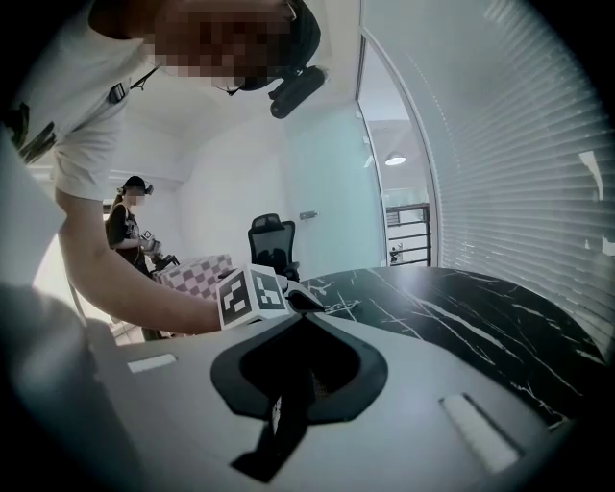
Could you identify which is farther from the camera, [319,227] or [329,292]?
[319,227]

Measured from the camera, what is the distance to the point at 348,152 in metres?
1.424

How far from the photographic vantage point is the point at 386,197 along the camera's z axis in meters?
1.755

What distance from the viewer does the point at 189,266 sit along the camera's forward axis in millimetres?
913

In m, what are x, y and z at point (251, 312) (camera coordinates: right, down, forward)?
(-0.057, 0.072, 0.135)

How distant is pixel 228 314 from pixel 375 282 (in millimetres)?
409

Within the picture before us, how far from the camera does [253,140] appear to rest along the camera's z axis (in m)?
1.616

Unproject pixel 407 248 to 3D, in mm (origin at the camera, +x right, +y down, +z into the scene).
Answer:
(1383, 79, 1733)

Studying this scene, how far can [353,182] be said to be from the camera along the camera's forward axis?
1469 mm

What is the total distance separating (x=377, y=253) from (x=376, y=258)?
5.7cm

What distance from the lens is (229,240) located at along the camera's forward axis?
188.6 centimetres

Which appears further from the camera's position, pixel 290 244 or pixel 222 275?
pixel 290 244

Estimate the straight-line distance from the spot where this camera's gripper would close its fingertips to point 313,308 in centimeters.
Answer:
19.0

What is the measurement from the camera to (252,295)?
146mm

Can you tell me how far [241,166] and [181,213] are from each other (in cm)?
146.5

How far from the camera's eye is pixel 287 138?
1.527 meters

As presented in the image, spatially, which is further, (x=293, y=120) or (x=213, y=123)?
(x=213, y=123)

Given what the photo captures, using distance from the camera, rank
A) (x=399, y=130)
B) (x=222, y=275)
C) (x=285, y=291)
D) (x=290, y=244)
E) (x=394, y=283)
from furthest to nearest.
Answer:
(x=399, y=130) → (x=290, y=244) → (x=222, y=275) → (x=394, y=283) → (x=285, y=291)

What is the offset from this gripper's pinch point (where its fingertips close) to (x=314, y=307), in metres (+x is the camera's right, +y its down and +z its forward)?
(0.023, 0.077, 0.170)

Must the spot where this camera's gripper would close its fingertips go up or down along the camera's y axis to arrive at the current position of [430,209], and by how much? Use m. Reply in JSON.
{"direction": "up", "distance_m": 0.218}

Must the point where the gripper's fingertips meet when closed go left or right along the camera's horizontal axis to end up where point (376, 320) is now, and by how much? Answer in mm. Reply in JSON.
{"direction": "right", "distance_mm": 148}

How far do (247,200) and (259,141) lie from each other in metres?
0.792

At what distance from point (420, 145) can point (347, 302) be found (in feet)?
2.693

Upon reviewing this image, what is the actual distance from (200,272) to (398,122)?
112.96 inches

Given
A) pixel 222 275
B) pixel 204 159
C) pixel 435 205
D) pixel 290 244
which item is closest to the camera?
pixel 435 205

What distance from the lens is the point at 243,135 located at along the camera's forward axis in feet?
5.358

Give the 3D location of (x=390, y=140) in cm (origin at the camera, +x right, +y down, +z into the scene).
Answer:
(121.4, -147.3, 165.5)
